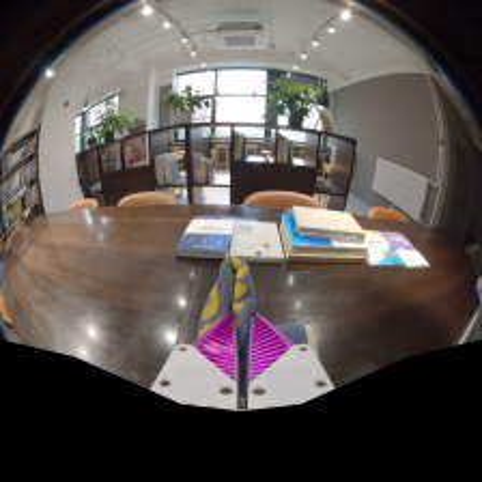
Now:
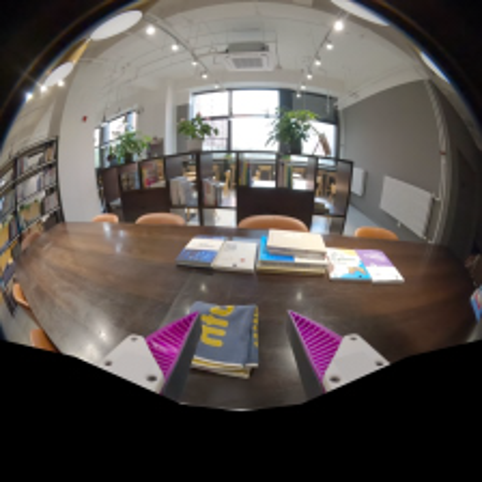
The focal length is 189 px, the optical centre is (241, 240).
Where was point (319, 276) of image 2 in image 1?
[356, 263]
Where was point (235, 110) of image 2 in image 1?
[221, 90]
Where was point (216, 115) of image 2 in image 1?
[200, 94]
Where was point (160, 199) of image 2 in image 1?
[144, 178]
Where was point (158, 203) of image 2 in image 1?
[141, 183]
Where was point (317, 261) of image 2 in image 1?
[356, 245]
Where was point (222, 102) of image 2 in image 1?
[207, 82]
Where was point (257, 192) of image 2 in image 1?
[254, 168]
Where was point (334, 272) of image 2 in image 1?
[371, 257]
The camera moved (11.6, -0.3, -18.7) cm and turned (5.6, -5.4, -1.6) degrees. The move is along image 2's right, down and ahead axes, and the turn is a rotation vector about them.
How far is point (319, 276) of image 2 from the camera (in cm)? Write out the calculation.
Match in image 1: (356, 263)
Lens distortion: too large to triangulate
Depth ≈ 64.0 cm
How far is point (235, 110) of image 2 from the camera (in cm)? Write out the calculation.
Match in image 1: (221, 90)
Lens distortion: too large to triangulate
Depth ≈ 478.4 cm
